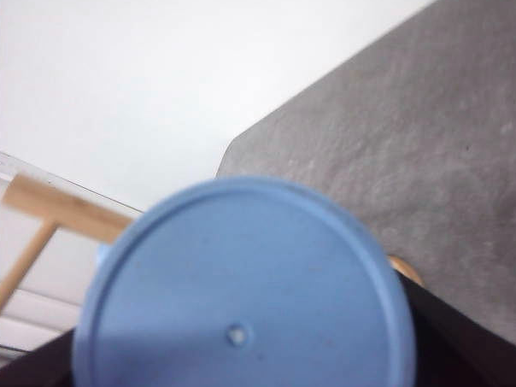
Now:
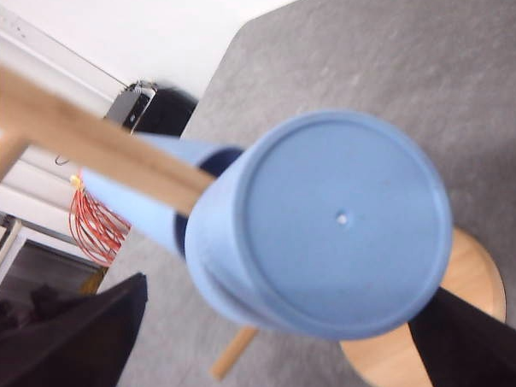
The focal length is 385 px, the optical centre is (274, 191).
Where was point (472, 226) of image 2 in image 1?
[398, 250]
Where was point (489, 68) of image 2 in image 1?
[394, 135]
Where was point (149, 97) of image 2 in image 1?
hidden
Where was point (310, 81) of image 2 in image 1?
[281, 172]
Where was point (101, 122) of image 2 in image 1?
[99, 207]
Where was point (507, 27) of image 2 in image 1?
[401, 104]
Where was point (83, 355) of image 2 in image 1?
on the gripper
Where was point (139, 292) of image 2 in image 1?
on the gripper
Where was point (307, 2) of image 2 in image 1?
[274, 115]
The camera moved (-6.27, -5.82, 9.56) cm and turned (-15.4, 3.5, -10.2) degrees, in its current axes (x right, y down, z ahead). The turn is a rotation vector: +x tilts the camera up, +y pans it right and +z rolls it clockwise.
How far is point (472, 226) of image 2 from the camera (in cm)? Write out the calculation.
In image 1: (398, 250)
Lens distortion: small
With the camera's turn undone = (398, 250) rotated by (15.4, -3.5, 10.2) degrees = (368, 165)
Disparity in x = 368 - 472 = -104 px
Pixels from centre = 368 - 274 = 94 px
Depth = (focal length · move right - pixels from centre · move ahead) / disparity = (385 · (-6.27) - 94 · 9.56) / (-104) = (-2413.95 - 898.64) / (-104) = -3312.59 / (-104) = 31.9 cm
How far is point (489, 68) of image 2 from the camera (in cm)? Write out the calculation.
In image 1: (394, 135)
Lens distortion: small
With the camera's turn undone = (394, 135) rotated by (15.4, -3.5, 10.2) degrees = (394, 47)
Disparity in x = 394 - 489 = -95 px
Pixels from centre = 394 - 274 = 120 px
Depth = (focal length · move right - pixels from centre · move ahead) / disparity = (385 · (-6.27) - 120 · 9.56) / (-95) = (-2413.95 - 1147.2) / (-95) = -3561.15 / (-95) = 37.5 cm
